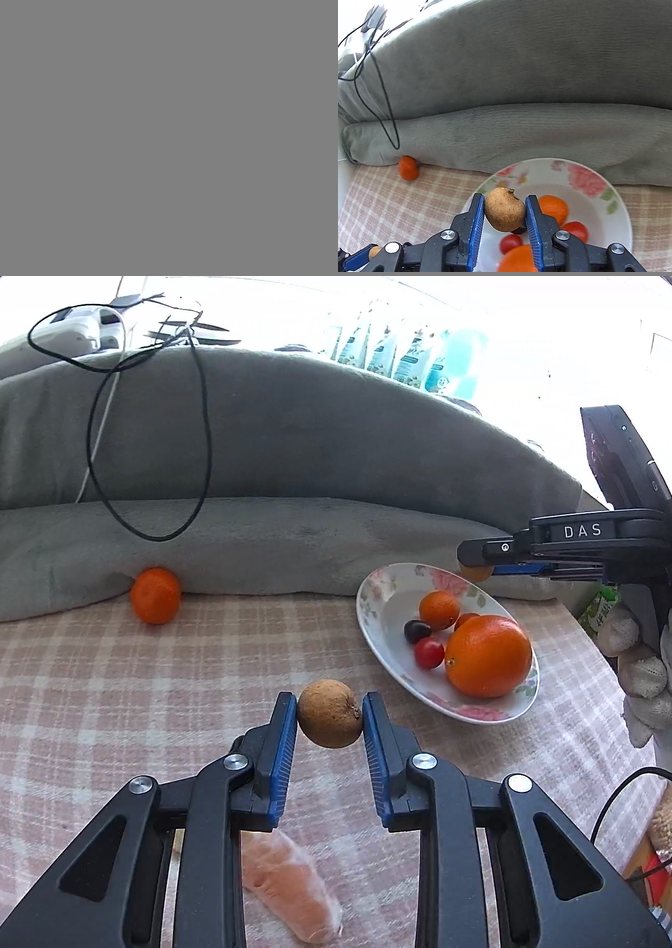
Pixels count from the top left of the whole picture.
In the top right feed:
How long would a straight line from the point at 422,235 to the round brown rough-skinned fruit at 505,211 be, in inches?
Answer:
My estimate is 7.5 inches.
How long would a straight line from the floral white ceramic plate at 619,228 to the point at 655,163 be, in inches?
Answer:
My estimate is 3.2 inches.
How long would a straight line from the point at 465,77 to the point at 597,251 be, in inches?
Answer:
My estimate is 7.8 inches.
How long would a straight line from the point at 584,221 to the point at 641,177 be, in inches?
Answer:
My estimate is 3.3 inches.
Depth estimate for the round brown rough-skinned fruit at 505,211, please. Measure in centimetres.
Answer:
It's roughly 10.7 centimetres from the lens.
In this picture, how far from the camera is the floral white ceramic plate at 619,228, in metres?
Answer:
0.134 metres, roughly.
